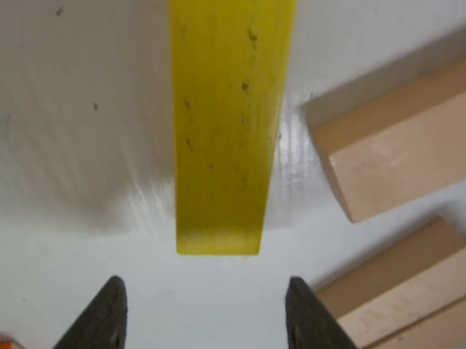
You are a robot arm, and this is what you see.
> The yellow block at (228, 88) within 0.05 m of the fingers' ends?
No
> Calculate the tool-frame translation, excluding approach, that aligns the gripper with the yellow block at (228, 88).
0.006 m right; 0.066 m up
